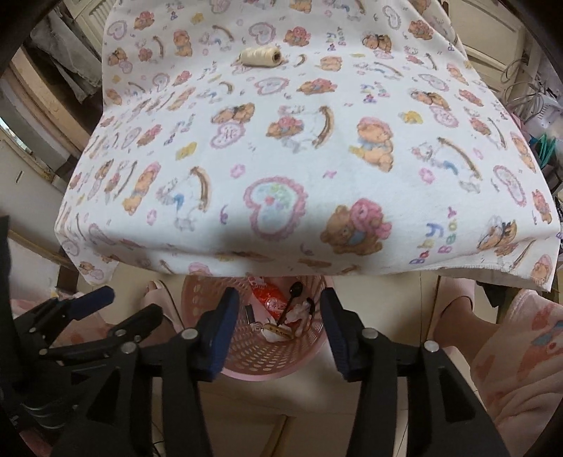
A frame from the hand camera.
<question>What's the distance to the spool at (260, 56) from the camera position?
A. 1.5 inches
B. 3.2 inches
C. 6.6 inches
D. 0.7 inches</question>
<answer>C</answer>
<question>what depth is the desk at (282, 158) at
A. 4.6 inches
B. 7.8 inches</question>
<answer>A</answer>
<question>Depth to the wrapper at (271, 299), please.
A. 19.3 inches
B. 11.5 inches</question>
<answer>A</answer>
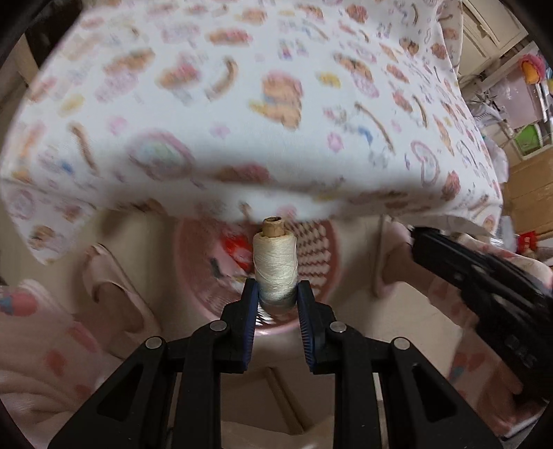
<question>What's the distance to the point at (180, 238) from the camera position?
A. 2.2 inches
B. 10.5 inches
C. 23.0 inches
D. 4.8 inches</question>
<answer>B</answer>
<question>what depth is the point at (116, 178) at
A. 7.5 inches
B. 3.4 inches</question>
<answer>B</answer>
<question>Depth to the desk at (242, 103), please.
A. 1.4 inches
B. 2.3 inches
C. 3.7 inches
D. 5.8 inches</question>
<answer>C</answer>
